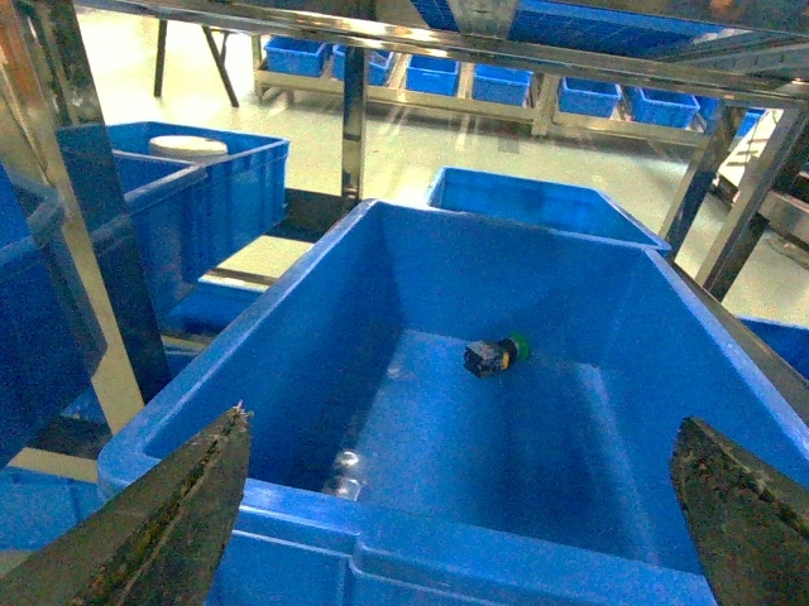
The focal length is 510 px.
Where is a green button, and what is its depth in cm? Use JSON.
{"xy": [496, 355], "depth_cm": 60.4}
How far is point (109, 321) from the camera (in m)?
0.330
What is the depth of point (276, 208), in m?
1.027
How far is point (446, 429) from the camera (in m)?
0.520
